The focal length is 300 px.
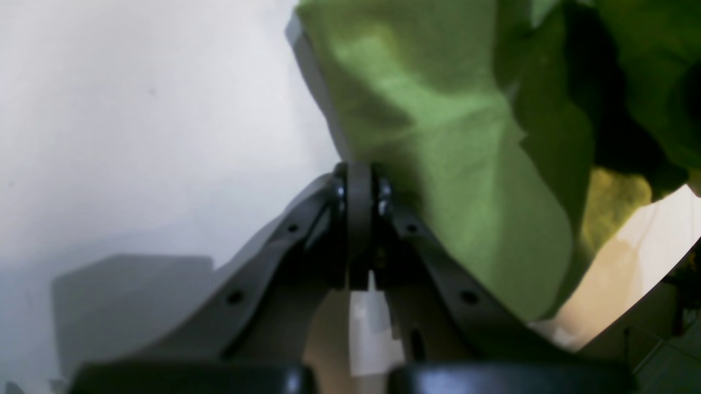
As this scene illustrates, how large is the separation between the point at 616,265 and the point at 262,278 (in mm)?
223

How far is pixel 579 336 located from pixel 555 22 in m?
0.18

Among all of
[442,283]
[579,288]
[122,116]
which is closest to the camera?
[442,283]

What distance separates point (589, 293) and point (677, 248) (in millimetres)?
98

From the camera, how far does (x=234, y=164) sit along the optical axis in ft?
0.34

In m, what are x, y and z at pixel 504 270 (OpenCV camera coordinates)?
(0.071, 0.034, 0.142)

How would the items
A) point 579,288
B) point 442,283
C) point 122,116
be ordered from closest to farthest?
1. point 442,283
2. point 122,116
3. point 579,288

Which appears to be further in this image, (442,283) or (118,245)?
(118,245)

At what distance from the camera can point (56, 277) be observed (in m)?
0.09

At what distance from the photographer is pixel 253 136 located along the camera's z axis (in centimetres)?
10.5

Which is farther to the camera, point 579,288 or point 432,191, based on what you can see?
point 579,288

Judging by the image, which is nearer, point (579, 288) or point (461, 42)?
point (461, 42)

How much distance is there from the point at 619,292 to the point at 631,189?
0.227ft

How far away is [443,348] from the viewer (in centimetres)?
6.1

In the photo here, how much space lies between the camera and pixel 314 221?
0.283 feet

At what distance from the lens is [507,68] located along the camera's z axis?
0.13 metres

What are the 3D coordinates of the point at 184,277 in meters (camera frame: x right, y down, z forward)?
(-0.059, 0.027, 0.101)

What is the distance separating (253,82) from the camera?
0.338 ft

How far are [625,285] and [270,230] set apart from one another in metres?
0.23

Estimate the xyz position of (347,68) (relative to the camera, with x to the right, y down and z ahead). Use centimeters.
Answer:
(-0.3, -4.7, 10.6)

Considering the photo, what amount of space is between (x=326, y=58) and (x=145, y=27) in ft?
0.18

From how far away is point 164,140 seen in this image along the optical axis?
0.10 meters

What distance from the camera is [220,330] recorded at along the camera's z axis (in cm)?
5.3
